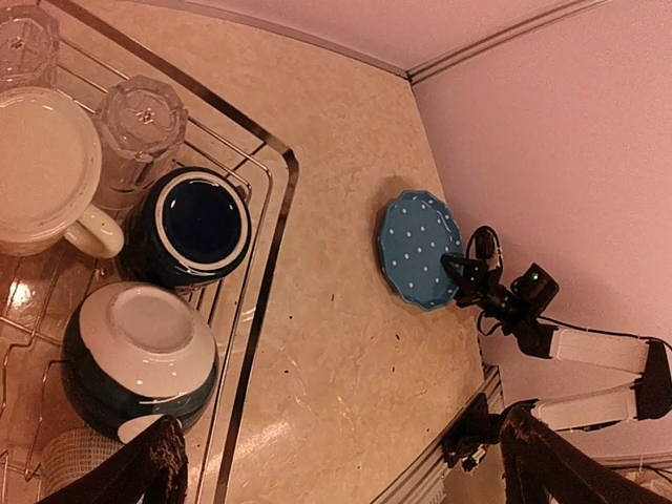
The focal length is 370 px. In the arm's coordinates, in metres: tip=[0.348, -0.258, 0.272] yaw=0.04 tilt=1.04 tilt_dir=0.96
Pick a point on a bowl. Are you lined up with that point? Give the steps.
Bowl: at (139, 349)
Going straight down, the gripper lands at: (170, 396)
Offset right in the image ≈ -0.019 m
Offset up in the image ≈ 0.026 m
Image right, in the arm's axes = (cos(yaw), sin(yaw)) = (cos(0.04), sin(0.04)) = (0.999, 0.040)
Image up, in the arm's axes = (-sin(yaw), cos(yaw)) = (-0.040, 0.999)
Move = offset right × image right + offset up × image up = -0.019 × (0.999, 0.040) + 0.026 × (-0.040, 0.999) = (-0.020, 0.025) m
Target = tip + move = (0.348, -0.258) + (-0.020, 0.025) = (0.328, -0.233) m
Distance to move = √((-0.020)² + 0.025²) = 0.032 m
Lined up (within 0.02 m)? 0.032 ≥ 0.02, so no
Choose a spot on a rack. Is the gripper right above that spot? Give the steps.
Rack: at (43, 286)
Going straight down, the gripper lands at: (170, 396)
Offset right in the image ≈ -0.078 m
Offset up in the image ≈ 0.070 m
Image right, in the arm's axes = (cos(yaw), sin(yaw)) = (cos(0.04), sin(0.04)) = (0.999, 0.040)
Image up, in the arm's axes = (-sin(yaw), cos(yaw)) = (-0.040, 0.999)
Move = offset right × image right + offset up × image up = -0.078 × (0.999, 0.040) + 0.070 × (-0.040, 0.999) = (-0.081, 0.067) m
Target = tip + move = (0.348, -0.258) + (-0.081, 0.067) = (0.267, -0.191) m
Distance to move = √((-0.081)² + 0.067²) = 0.105 m
Lined up (within 0.02 m)? 0.105 ≥ 0.02, so no
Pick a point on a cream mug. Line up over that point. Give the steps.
Cream mug: at (49, 142)
Going straight down, the gripper lands at: (170, 396)
Offset right in the image ≈ -0.096 m
Offset up in the image ≈ 0.137 m
Image right, in the arm's axes = (cos(yaw), sin(yaw)) = (cos(0.04), sin(0.04)) = (0.999, 0.040)
Image up, in the arm's axes = (-sin(yaw), cos(yaw)) = (-0.040, 0.999)
Move = offset right × image right + offset up × image up = -0.096 × (0.999, 0.040) + 0.137 × (-0.040, 0.999) = (-0.101, 0.133) m
Target = tip + move = (0.348, -0.258) + (-0.101, 0.133) = (0.247, -0.125) m
Distance to move = √((-0.101)² + 0.133²) = 0.167 m
Lined up to begin with (within 0.02 m)? 0.167 ≥ 0.02, so no
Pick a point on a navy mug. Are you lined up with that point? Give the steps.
Navy mug: at (187, 233)
Going straight down, the gripper lands at: (170, 396)
Offset right in the image ≈ 0.009 m
Offset up in the image ≈ 0.103 m
Image right, in the arm's axes = (cos(yaw), sin(yaw)) = (cos(0.04), sin(0.04)) = (0.999, 0.040)
Image up, in the arm's axes = (-sin(yaw), cos(yaw)) = (-0.040, 0.999)
Move = offset right × image right + offset up × image up = 0.009 × (0.999, 0.040) + 0.103 × (-0.040, 0.999) = (0.005, 0.103) m
Target = tip + move = (0.348, -0.258) + (0.005, 0.103) = (0.353, -0.155) m
Distance to move = √(0.005² + 0.103²) = 0.103 m
Lined up (within 0.02 m)? 0.103 ≥ 0.02, so no
